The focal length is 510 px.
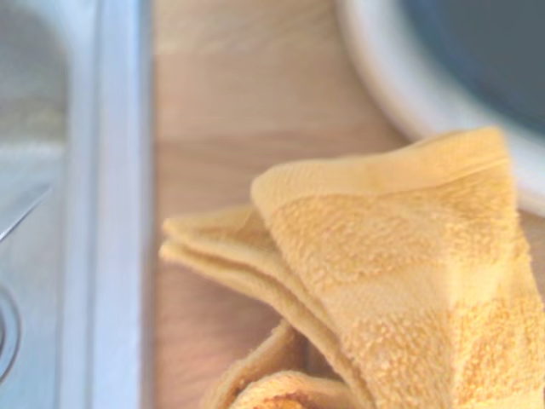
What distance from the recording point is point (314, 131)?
0.258 m

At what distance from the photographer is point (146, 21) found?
0.275 metres

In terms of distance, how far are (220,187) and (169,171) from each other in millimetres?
27

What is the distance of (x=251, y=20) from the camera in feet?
0.903

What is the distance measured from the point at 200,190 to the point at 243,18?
3.86 inches

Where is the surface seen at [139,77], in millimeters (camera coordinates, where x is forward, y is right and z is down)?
(266, -73, -68)

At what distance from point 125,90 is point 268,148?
8.0cm

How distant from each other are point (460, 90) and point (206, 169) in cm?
12.9

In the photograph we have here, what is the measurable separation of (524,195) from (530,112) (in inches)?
1.58

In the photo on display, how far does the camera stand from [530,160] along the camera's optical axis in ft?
0.784

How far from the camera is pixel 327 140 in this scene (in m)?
0.257

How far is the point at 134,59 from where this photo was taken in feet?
0.879

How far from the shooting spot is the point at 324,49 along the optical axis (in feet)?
0.880

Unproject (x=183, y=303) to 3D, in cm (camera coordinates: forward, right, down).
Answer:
(23.6, -4.4, 4.4)

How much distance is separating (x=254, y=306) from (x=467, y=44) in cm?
16.5

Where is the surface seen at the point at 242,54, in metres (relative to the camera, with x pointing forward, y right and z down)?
(0.270, -0.020, -0.081)

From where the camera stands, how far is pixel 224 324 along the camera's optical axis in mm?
233

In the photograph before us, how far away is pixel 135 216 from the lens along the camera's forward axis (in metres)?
0.245
